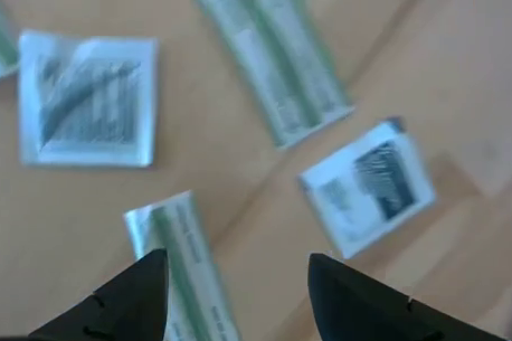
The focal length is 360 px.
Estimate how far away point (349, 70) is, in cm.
16.7
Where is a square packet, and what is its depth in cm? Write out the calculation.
Position in the image: (367, 186)
Edges: (319, 219), (419, 157)
Apparent size = √((419 − 319)² + (219 − 157)²) = 118 px
Actual size ≈ 5.8 cm
Distance = focal length × actual size / apparent size = 360 × 5.8 / 118 = 17.7 cm
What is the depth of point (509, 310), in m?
0.196
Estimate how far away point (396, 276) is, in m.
0.185
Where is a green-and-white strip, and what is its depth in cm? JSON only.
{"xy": [163, 224], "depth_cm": 16.8}
